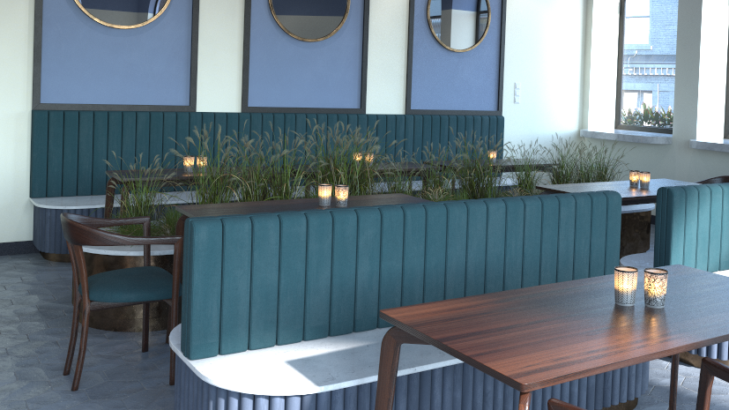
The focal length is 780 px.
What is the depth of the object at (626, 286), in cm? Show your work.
Edges: (625, 266), (625, 306)
True span ≈ 13.5 cm
Span in the image = 306 - 266 = 40 px
Distance = focal length * true span / span in the image = 780 * 13.5 / 40 = 263.2 cm
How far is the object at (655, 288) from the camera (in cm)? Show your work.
Edges: (656, 268), (653, 308)
True span ≈ 13.4 cm
Span in the image = sqrt((656 - 653)^2 + (308 - 268)^2) = 40 px
Distance = focal length * true span / span in the image = 780 * 13.4 / 40 = 261.3 cm
